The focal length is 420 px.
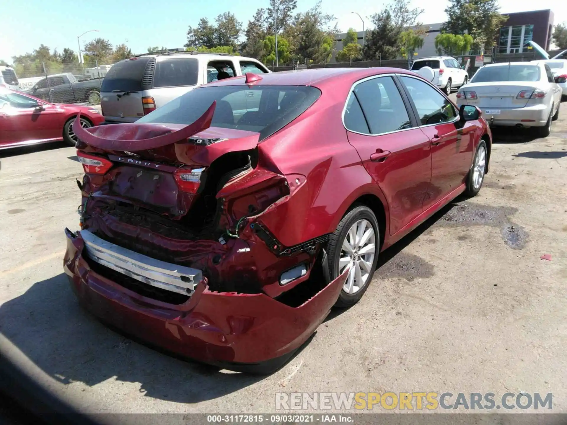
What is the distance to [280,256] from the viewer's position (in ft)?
7.95

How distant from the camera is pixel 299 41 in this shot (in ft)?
184

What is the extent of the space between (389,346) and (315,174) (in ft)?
4.14

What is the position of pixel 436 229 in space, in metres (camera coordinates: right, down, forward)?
(1.73, 0.20, 4.74)

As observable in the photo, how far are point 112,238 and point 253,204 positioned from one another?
1.11 metres

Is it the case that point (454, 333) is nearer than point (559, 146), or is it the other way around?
point (454, 333)

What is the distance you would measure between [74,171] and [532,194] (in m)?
7.68

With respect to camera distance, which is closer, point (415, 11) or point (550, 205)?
point (550, 205)

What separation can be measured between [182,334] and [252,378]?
22.4 inches

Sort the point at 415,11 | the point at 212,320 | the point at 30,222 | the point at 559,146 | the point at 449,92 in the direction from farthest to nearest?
the point at 415,11, the point at 449,92, the point at 559,146, the point at 30,222, the point at 212,320

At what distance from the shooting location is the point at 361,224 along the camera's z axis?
3.10 meters

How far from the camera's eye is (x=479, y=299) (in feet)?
10.9

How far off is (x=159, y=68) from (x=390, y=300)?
21.9 feet

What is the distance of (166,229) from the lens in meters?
2.58

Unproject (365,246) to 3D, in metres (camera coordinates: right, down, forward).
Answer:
(0.63, 0.26, 3.22)

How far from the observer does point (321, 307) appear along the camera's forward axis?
2584 millimetres

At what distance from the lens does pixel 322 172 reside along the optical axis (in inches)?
105

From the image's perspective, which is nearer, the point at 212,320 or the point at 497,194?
the point at 212,320

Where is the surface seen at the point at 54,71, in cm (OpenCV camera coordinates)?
(-1447, -893, 2642)

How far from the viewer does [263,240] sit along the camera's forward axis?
2.34 metres

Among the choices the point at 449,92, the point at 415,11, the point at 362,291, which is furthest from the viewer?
the point at 415,11

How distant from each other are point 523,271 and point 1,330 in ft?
14.1

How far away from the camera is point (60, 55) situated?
76375 mm
